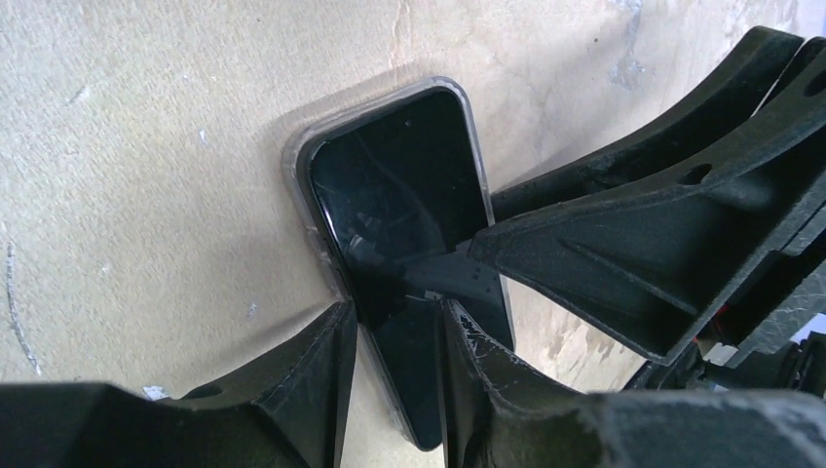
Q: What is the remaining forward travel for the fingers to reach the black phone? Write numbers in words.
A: Three centimetres.
